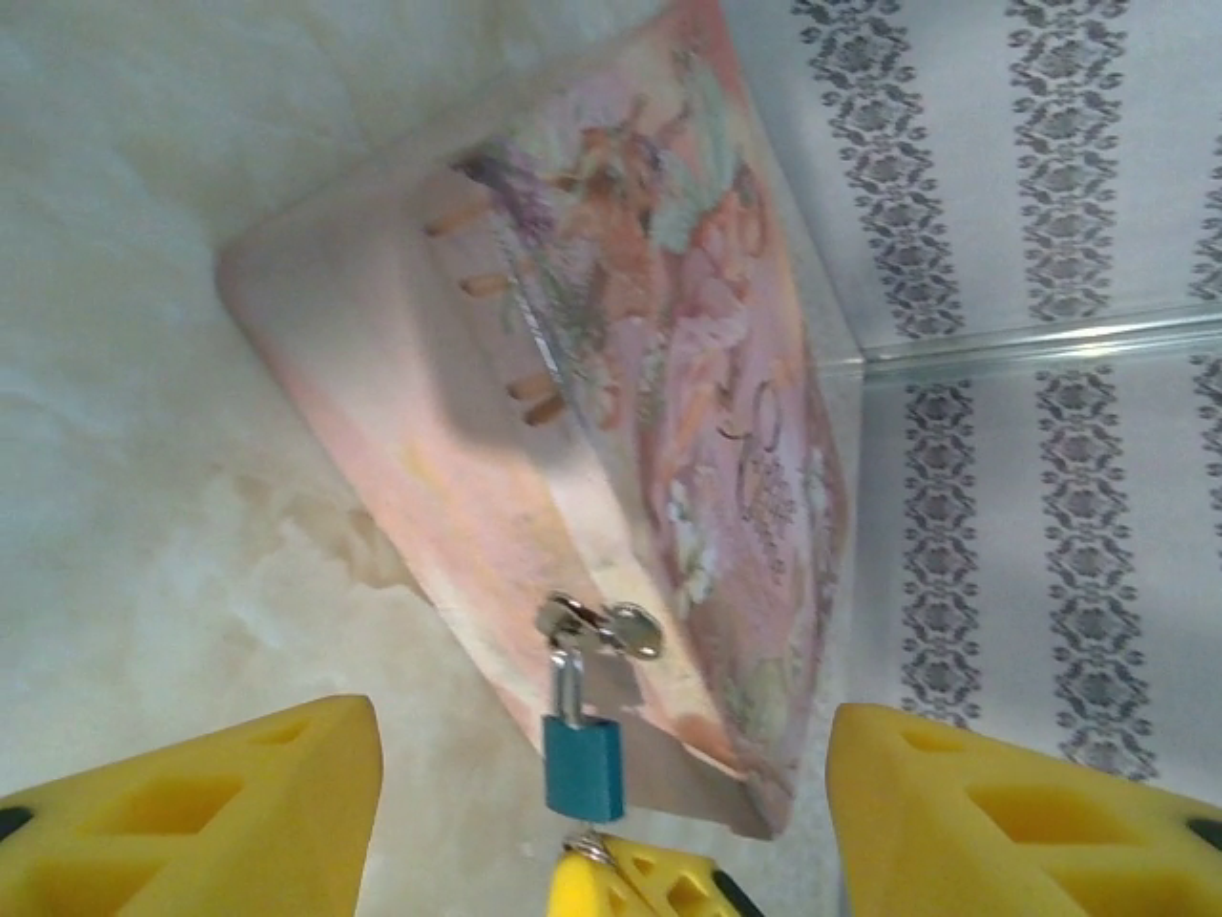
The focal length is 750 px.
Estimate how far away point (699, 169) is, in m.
0.228
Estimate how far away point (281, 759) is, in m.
0.074
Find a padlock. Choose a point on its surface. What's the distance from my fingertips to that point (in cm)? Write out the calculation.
Where the fingertips would meet: at (604, 739), depth ≈ 9.4 cm
Padlock: at (583, 753), depth ≈ 19.6 cm
Forward = object depth - fingertip depth = 19.6 - 9.4 = 10.2 cm
Right of the fingertips ≈ -0.5 cm
Down from the fingertips ≈ 4.1 cm
Straight-line distance = √(forward² + right² + down²) = √(10.2² + (-0.5)² + 4.1²) = 11.0 cm
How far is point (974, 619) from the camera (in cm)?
74.2
